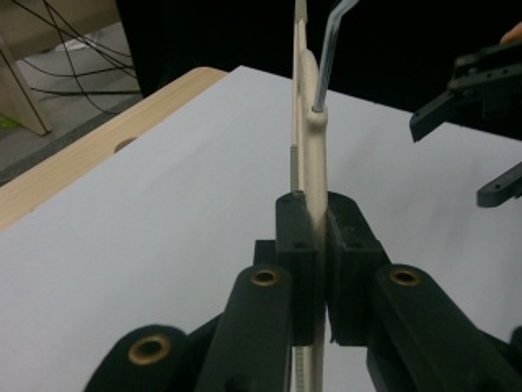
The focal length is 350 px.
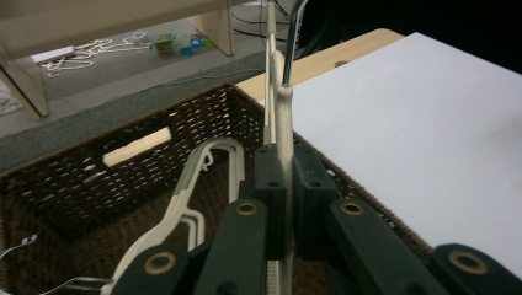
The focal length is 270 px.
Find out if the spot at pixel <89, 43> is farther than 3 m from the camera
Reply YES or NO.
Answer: NO
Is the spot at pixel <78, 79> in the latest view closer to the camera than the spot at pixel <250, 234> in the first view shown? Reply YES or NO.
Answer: NO
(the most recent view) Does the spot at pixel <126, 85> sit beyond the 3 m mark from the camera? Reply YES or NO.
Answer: NO
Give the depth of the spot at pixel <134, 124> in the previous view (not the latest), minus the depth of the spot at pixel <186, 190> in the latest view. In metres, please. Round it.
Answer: 0.23 m
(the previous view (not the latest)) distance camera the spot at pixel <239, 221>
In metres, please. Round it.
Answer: 0.37 m
